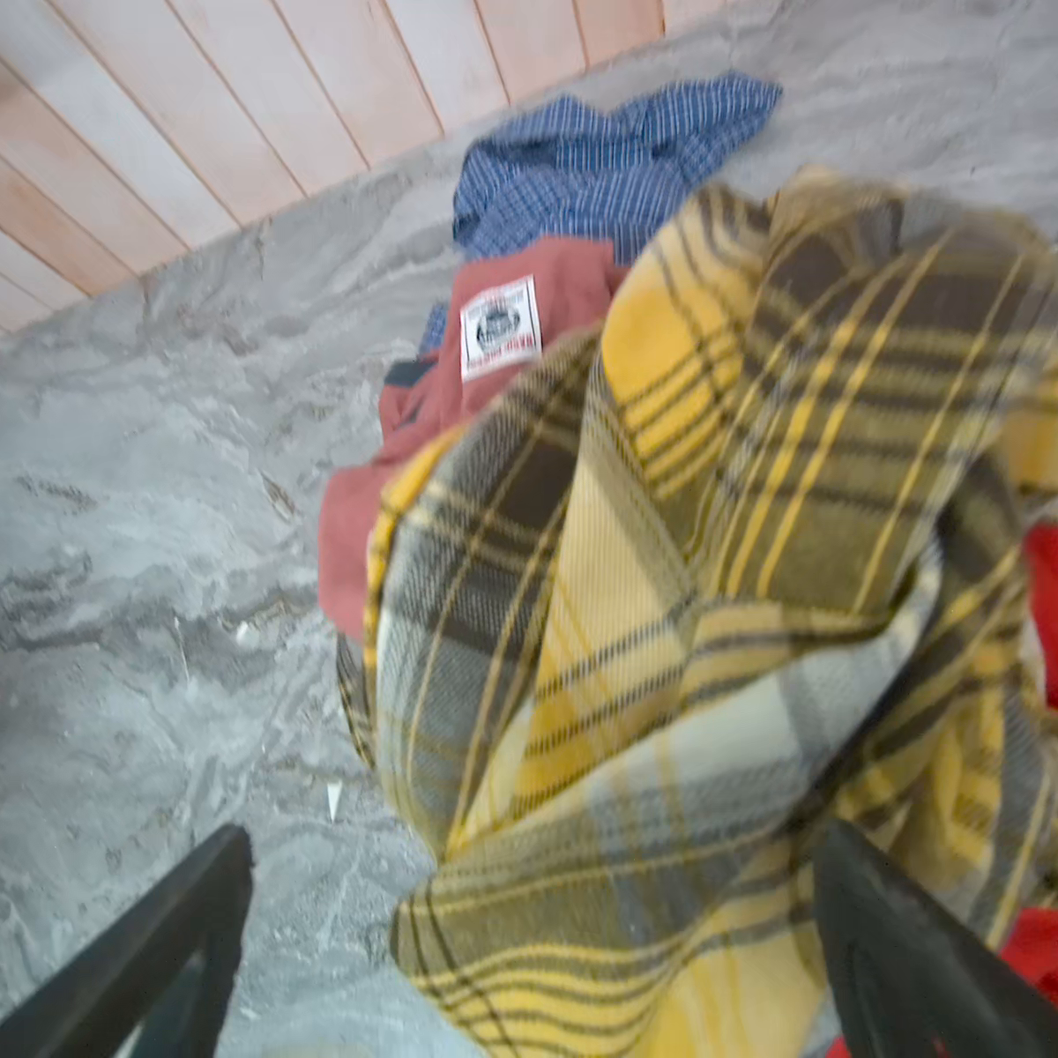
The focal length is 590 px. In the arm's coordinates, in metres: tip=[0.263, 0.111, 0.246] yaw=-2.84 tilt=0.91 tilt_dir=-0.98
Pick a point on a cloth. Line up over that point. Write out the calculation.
Cloth: at (697, 604)
Spot straight below the gripper: (580, 838)
Gap right in the image: about 0.029 m
Gap up in the image: about 0.045 m
Image right, in the arm's axes = (cos(yaw), sin(yaw)) = (cos(-2.84), sin(-2.84)) = (-0.955, -0.297)
Image up, in the arm's axes = (-sin(yaw), cos(yaw)) = (0.297, -0.955)
Move = gap right * image right + gap up * image up = 0.029 * (-0.955, -0.297) + 0.045 * (0.297, -0.955) = (-0.014, -0.052) m
Goal = tip + move = (0.263, 0.111) + (-0.014, -0.052) = (0.249, 0.059) m
Distance to move = sqrt((-0.014)^2 + (-0.052)^2) = 0.054 m
Lined up already (within 0.02 m)? 0.054 >= 0.02, so no
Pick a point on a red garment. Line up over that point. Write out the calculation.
Red garment: at (574, 270)
Spot straight below the gripper: (580, 838)
Gap right in the image: about -0.015 m
Gap up in the image: about 0.215 m
Image right, in the arm's axes = (cos(yaw), sin(yaw)) = (cos(-2.84), sin(-2.84)) = (-0.955, -0.297)
Image up, in the arm's axes = (-sin(yaw), cos(yaw)) = (0.297, -0.955)
Move = gap right * image right + gap up * image up = -0.015 * (-0.955, -0.297) + 0.215 * (0.297, -0.955) = (0.078, -0.201) m
Goal = tip + move = (0.263, 0.111) + (0.078, -0.201) = (0.341, -0.090) m
Distance to move = sqrt(0.078^2 + (-0.201)^2) = 0.216 m
Lined up already (within 0.02 m)? 0.216 >= 0.02, so no
